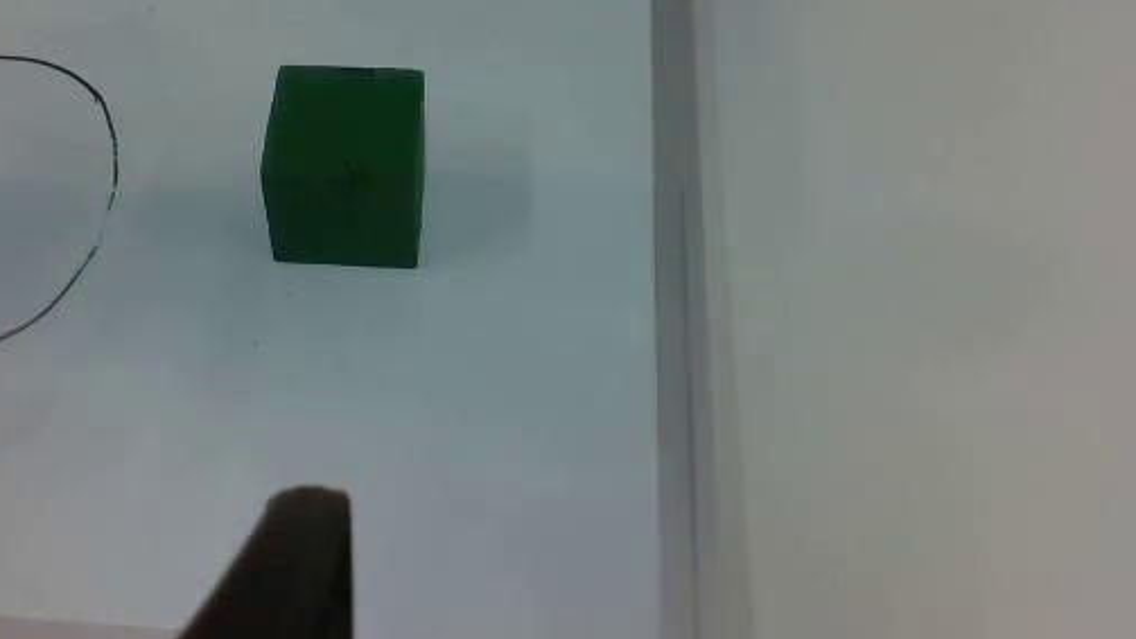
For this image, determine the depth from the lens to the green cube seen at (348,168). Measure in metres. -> 0.424 m.
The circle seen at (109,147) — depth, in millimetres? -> 505 mm.
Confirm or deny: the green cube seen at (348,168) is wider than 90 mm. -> No.
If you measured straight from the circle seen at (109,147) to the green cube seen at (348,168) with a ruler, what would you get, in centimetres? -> 12.3 cm.
